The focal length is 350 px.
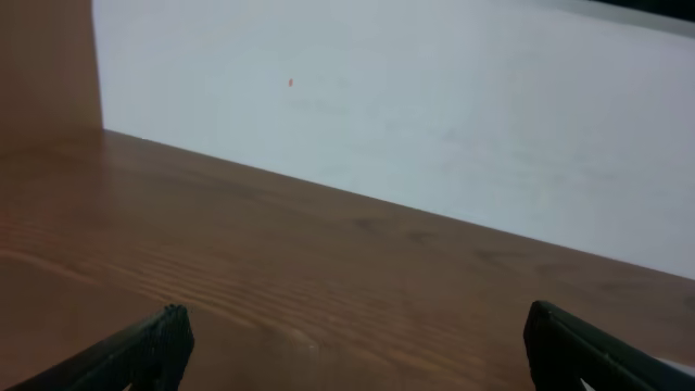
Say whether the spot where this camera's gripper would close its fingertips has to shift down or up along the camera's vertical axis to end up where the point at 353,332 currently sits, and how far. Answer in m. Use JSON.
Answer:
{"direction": "down", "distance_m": 0.102}

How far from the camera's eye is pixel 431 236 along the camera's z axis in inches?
21.99

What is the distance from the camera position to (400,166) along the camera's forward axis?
1.972 feet

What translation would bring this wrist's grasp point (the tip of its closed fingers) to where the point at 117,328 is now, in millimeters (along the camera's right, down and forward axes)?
(-199, 80, 204)

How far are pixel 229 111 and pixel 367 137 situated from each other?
0.242 m

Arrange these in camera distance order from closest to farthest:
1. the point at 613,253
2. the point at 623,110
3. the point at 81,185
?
the point at 81,185 → the point at 623,110 → the point at 613,253

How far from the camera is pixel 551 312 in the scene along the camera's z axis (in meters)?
0.084

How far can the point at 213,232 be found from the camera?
44.8 centimetres

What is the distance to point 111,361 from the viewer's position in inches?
2.59

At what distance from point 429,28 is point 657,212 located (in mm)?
478

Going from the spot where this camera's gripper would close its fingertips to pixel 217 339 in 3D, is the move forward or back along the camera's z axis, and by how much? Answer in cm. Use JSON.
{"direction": "forward", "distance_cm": 21.6}

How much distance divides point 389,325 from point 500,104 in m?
0.374

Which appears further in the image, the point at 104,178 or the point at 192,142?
the point at 192,142

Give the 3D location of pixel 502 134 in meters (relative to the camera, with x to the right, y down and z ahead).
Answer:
(0.239, -0.098, 0.555)

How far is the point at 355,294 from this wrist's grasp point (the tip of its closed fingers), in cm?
31.5

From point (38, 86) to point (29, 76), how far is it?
0.058 feet

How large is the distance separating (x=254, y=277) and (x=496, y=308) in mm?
291

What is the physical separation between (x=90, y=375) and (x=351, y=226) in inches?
18.62

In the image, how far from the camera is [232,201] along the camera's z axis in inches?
20.71

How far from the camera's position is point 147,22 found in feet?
1.856

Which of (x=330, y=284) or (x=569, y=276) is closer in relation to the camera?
(x=330, y=284)

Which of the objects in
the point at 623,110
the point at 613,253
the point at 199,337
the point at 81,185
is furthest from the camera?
the point at 613,253

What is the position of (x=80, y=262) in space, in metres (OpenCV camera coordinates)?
(-0.276, 0.068, 0.357)

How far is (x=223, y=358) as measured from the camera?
29.5cm

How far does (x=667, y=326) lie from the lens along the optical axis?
0.470m

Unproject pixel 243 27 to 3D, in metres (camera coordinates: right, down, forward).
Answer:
(-0.167, -0.262, 0.546)

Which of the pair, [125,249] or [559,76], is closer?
[125,249]
